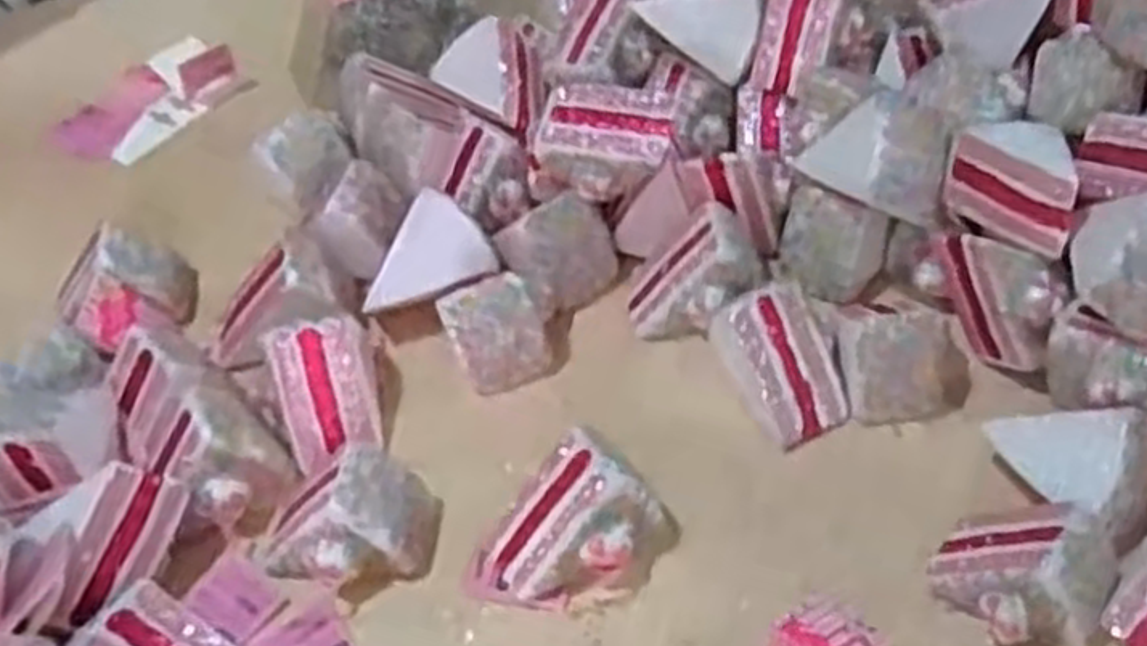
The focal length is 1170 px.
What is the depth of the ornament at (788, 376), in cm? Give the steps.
Endpoints: (743, 294), (824, 435)
Real size ≈ 9.7 cm
Apparent size = sqrt((824 - 743)^2 + (435 - 294)^2) = 163 px
Distance = focal length * real size / apparent size = 1170 * 9.7 / 163 = 69.6 cm
